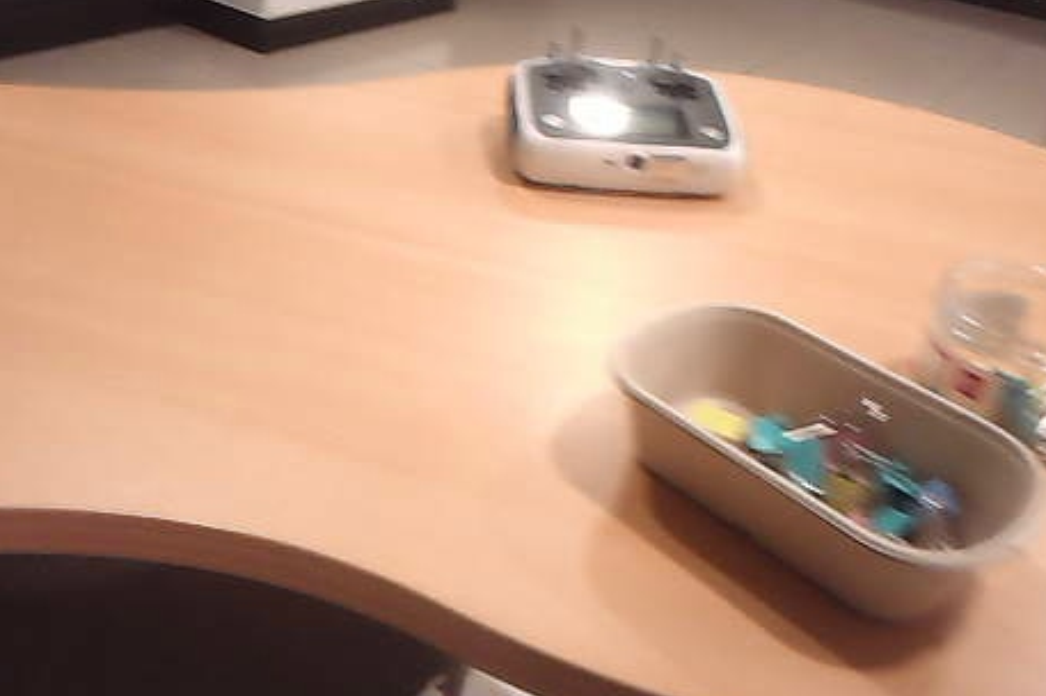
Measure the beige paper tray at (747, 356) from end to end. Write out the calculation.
True span ≈ 18.2 cm
Edge pixels: (627, 338), (994, 559)
Span in pixels = √((994 - 627)² + (559 - 338)²) = 428 px
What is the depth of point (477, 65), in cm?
348.3
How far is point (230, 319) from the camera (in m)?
0.557
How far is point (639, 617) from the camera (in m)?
0.400
